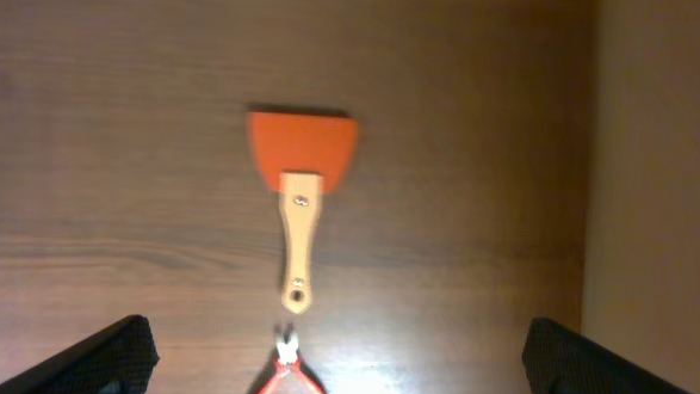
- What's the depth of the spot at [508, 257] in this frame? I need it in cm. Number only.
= 41.9
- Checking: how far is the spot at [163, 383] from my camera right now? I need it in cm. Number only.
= 34.9
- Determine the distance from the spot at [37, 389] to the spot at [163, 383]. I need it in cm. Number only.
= 34.6
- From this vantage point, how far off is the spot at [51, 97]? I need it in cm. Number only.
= 32.2
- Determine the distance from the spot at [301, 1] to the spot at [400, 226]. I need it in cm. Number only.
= 23.8
